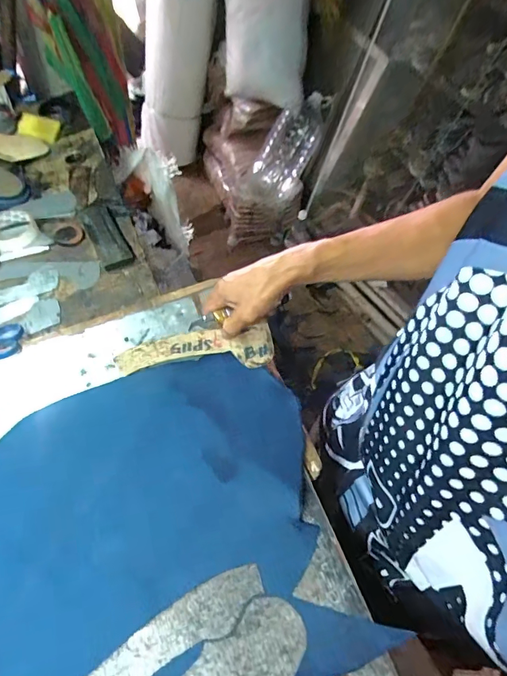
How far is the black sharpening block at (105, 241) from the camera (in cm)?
73.0
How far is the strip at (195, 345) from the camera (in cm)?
54.3
